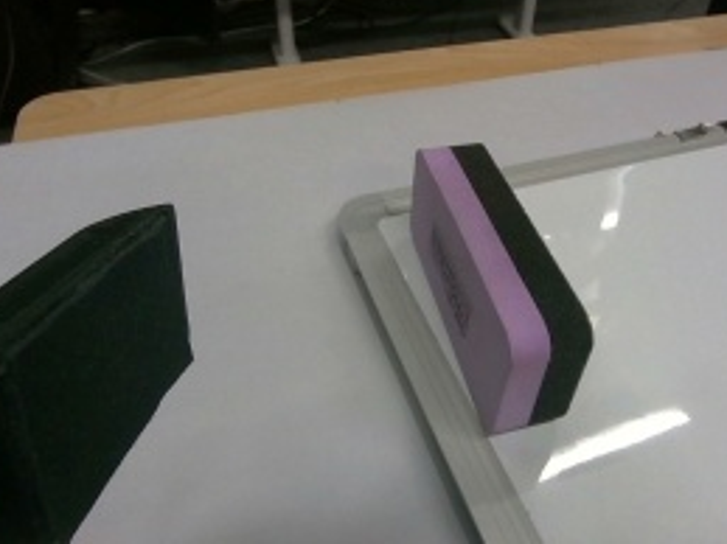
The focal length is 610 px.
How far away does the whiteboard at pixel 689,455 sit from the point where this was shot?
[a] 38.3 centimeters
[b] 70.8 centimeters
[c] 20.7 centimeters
c
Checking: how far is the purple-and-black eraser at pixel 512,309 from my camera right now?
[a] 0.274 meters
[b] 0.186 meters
b
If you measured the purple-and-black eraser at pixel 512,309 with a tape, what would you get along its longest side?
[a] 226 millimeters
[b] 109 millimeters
b
